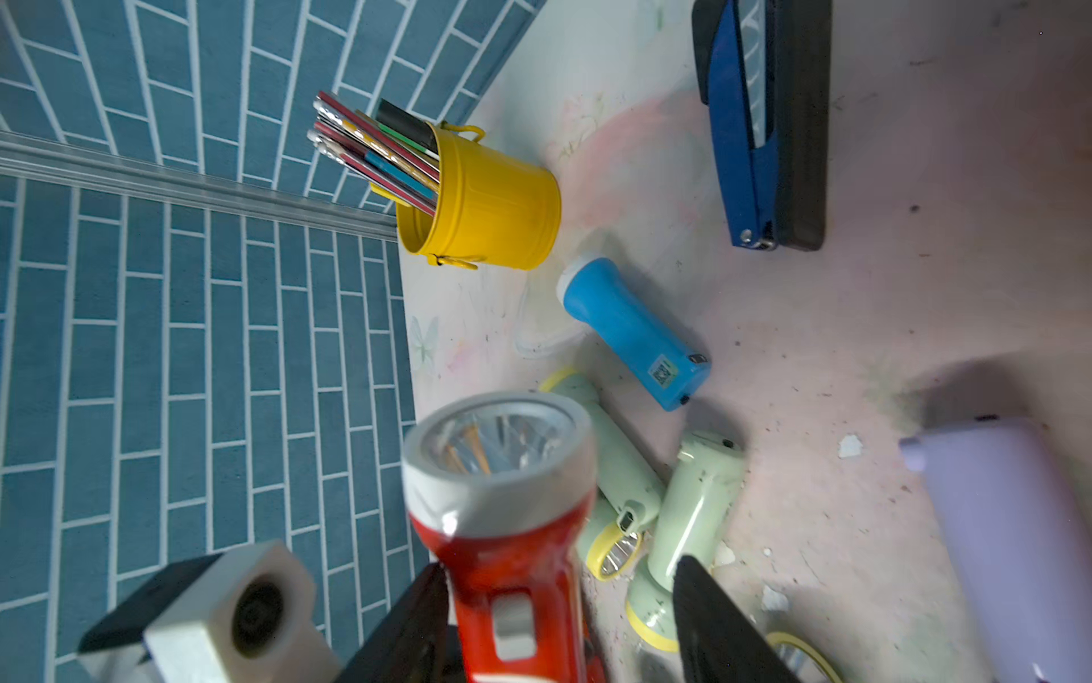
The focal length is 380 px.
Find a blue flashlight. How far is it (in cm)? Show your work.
Position in the image: (632, 337)
Edges: (612, 350), (651, 311)
Apparent span = sqrt((651 - 612)^2 + (350 - 311)^2) = 55 px
Real span ≈ 3.5 cm
Distance from the camera = focal length * real span / apparent span = 380 * 3.5 / 55 = 24.2 cm
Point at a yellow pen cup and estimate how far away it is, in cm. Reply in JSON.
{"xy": [491, 206], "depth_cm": 31.1}
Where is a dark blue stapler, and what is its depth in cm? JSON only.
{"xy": [762, 124], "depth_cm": 19.2}
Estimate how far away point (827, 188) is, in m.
0.199
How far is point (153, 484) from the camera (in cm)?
47.3
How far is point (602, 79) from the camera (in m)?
0.315
